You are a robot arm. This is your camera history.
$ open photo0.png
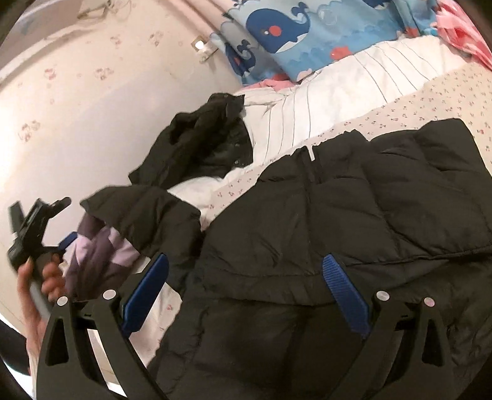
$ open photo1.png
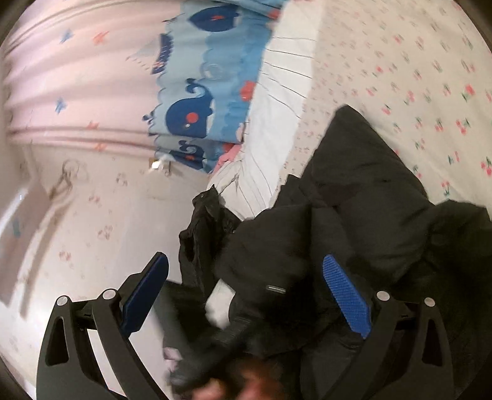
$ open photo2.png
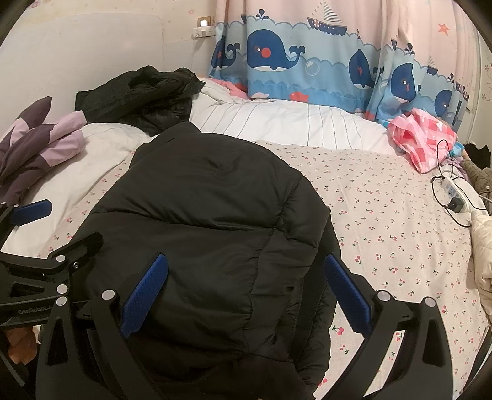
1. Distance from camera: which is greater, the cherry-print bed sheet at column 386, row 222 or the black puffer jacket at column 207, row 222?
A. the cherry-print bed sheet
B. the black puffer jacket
A
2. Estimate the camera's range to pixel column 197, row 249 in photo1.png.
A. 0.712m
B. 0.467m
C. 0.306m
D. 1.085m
A
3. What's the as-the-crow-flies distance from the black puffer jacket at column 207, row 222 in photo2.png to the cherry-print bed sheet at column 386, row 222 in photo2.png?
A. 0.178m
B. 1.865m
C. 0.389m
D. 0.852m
C
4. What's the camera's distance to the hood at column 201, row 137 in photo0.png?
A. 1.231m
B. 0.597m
B
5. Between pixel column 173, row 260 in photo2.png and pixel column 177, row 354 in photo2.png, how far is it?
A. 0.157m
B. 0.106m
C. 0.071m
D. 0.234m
C
